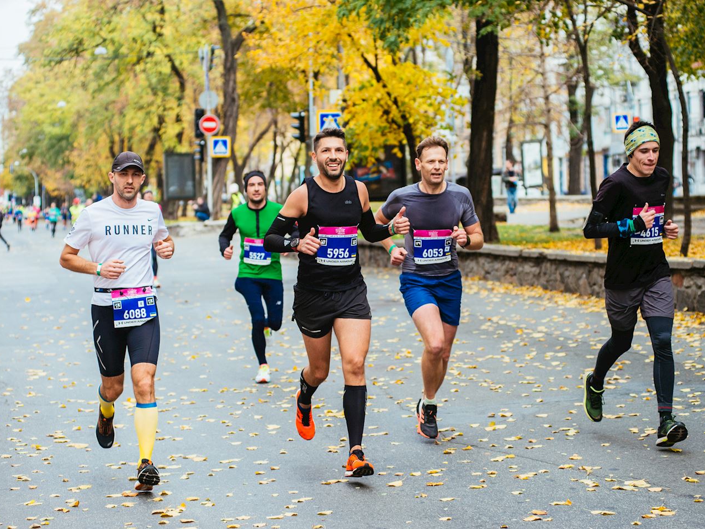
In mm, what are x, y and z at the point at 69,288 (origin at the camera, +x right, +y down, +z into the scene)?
(-5293, 449, 21808)

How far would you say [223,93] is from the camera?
42568mm

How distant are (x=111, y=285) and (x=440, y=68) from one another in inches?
1715

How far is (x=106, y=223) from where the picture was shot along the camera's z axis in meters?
6.61

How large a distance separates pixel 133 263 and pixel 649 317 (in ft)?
10.4

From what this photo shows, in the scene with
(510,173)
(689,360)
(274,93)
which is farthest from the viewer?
(274,93)

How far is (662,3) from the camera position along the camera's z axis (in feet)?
56.1

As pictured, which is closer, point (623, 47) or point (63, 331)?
point (63, 331)

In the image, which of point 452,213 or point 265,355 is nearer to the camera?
point 452,213

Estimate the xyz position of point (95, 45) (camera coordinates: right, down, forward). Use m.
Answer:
(-9.32, -7.95, 42.26)

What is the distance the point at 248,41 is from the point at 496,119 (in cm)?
2172

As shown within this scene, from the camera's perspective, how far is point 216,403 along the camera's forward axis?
30.6ft

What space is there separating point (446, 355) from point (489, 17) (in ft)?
37.6

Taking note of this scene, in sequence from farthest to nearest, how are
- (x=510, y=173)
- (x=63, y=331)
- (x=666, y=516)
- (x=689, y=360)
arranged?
(x=510, y=173) → (x=63, y=331) → (x=689, y=360) → (x=666, y=516)

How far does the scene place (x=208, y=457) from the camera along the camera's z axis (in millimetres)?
7255

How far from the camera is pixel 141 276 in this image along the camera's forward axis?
21.8 feet

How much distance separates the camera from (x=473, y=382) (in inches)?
392

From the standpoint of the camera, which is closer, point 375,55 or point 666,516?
point 666,516

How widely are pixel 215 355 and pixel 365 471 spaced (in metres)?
6.21

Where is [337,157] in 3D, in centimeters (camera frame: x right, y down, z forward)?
(-9, -61, 659)

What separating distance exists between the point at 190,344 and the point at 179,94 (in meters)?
36.4

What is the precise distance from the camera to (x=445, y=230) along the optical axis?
24.5 ft

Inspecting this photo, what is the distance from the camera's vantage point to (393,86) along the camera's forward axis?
24490 millimetres
